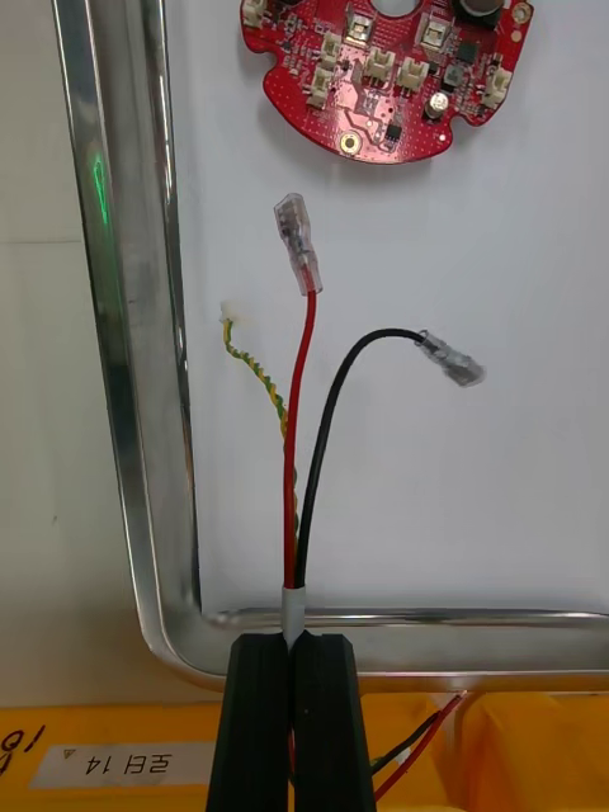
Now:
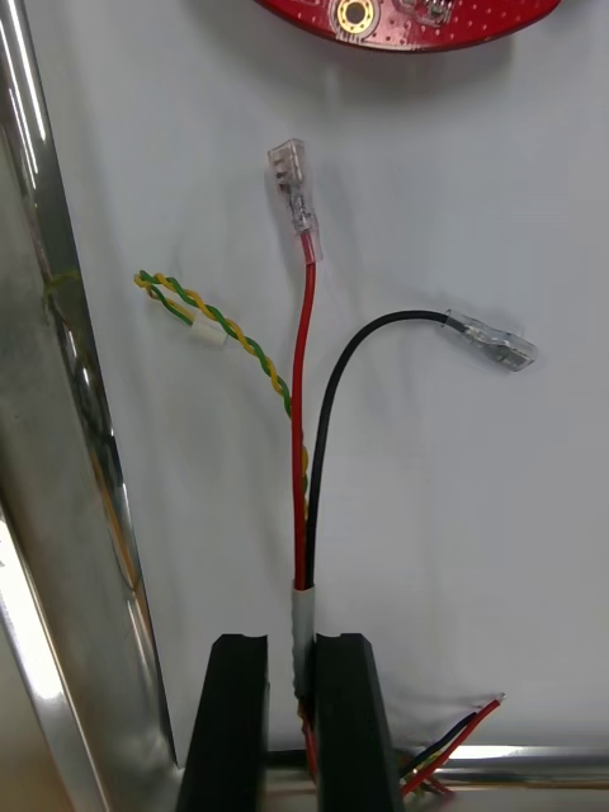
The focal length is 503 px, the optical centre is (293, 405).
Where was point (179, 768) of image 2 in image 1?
[203, 614]
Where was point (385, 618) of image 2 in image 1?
[350, 503]
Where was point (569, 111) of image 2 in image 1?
[460, 196]
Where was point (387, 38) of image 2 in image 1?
[365, 156]
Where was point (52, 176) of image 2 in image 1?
[175, 210]
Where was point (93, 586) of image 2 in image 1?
[168, 462]
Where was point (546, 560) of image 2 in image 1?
[453, 465]
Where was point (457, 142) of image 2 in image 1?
[401, 208]
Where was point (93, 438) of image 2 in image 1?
[177, 366]
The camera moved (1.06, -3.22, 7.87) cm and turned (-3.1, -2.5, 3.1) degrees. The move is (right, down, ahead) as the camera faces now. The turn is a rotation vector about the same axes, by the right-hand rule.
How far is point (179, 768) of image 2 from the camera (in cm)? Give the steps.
Match in image 1: (203, 614)
Lens distortion: small
Corrected for the turn = (203, 614) rotated by (3.1, 2.5, -3.1) degrees = (237, 585)
Parallax in y = 585 − 768 = -183 px
Pixels from centre = 585 − 405 = 180 px
Depth = (focal length × move down − pixels from centre × move ahead) ÷ parallax = (503 × (-3.22) − 180 × 7.87) ÷ (-183) = (-1619.66 − 1416.6) ÷ (-183) = -3036.26 ÷ (-183) = 16.6 cm
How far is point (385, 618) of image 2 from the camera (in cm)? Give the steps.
Match in image 1: (350, 503)
Lens distortion: small
Corrected for the turn = (350, 503) rotated by (3.1, 2.5, -3.1) degrees = (376, 472)
Parallax in y = 472 − 618 = -146 px
Pixels from centre = 472 − 405 = 67 px
Depth = (focal length × move down − pixels from centre × move ahead) ÷ parallax = (503 × (-3.22) − 67 × 7.87) ÷ (-146) = (-1619.66 − 527.29) ÷ (-146) = -2146.95 ÷ (-146) = 14.7 cm
